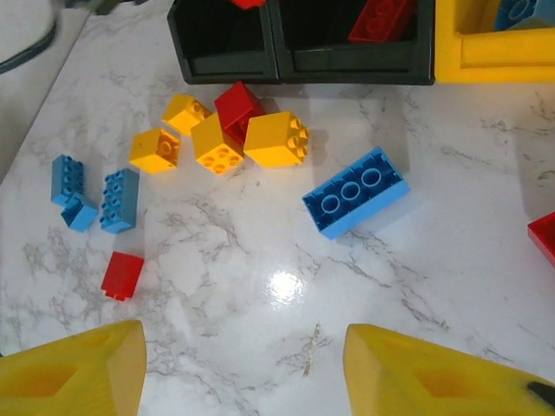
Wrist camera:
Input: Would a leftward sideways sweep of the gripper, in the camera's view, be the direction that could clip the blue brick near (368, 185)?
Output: no
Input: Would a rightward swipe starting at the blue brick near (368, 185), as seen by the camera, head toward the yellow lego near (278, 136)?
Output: no
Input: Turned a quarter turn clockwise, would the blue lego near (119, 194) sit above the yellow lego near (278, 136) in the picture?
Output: yes
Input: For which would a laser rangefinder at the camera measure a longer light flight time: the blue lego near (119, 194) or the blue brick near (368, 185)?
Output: the blue lego
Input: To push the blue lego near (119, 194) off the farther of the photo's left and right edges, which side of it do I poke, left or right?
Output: left
